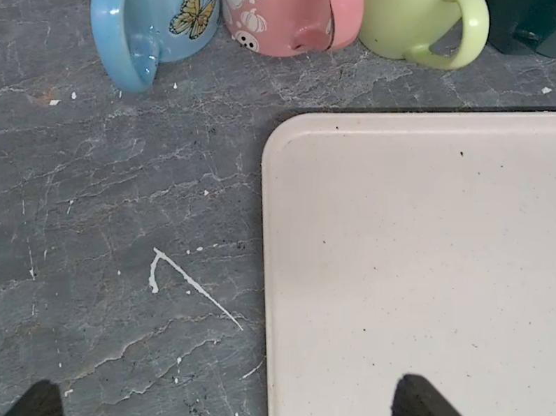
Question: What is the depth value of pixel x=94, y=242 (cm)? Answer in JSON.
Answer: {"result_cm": 28.8}

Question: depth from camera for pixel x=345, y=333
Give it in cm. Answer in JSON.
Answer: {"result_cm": 28.4}

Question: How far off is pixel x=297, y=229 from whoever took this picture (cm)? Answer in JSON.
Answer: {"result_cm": 29.9}

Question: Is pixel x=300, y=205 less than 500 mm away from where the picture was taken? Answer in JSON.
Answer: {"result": true}

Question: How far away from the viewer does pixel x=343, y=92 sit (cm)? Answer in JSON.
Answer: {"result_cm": 33.6}

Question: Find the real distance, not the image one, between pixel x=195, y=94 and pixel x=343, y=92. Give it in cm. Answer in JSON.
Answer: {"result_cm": 10.6}

